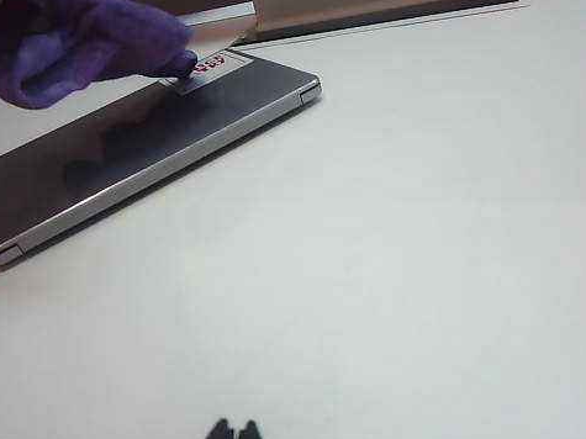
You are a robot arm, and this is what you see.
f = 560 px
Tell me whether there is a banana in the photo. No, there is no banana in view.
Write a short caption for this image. Purple cloth above a dark, silver-edged panel
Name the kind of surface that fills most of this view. A plain white tabletop
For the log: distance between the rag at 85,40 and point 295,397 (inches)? It's about 14.8 inches.
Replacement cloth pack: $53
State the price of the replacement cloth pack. $53
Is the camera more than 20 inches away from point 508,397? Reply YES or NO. NO
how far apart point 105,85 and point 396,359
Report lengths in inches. About 25.6 inches.
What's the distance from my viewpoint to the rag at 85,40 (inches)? Looks like 19.2 inches.
